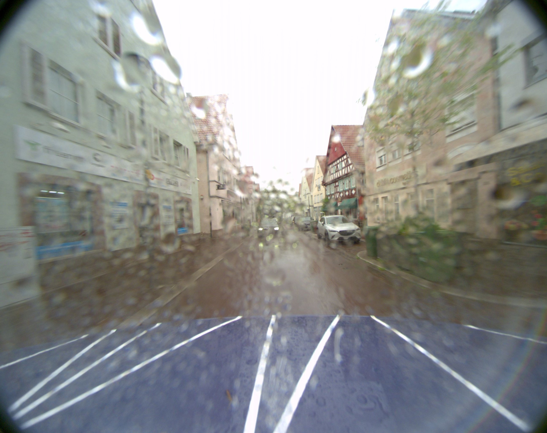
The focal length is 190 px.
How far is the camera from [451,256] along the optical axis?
388cm

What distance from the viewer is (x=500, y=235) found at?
22.7 ft

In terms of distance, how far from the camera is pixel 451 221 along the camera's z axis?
862cm

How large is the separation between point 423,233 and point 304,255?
14.1 feet

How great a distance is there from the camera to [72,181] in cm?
500

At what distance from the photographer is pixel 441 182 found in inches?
351

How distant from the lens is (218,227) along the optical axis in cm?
1542

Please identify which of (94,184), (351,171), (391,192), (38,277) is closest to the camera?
(38,277)

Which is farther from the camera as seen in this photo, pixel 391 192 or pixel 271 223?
pixel 271 223

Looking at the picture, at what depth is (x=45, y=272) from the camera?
434cm

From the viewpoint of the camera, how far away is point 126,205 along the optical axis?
6.60 m

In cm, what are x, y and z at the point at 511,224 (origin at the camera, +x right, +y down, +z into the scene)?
(818, 20, 663)

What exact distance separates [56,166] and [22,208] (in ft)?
4.00

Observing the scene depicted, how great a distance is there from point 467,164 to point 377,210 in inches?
393

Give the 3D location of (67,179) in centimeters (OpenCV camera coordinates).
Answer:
(-525, -98, 486)

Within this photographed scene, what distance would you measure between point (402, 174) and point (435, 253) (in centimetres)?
946

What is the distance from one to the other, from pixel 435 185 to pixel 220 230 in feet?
46.4

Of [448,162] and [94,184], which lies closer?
[94,184]

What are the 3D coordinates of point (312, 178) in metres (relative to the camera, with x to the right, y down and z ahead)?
(8.64, -9.27, 44.07)

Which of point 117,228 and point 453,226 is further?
point 453,226

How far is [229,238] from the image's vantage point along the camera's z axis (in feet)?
50.8

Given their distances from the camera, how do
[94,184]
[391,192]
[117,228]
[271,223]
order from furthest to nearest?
[271,223] > [391,192] > [117,228] > [94,184]

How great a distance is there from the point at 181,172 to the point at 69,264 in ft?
21.1
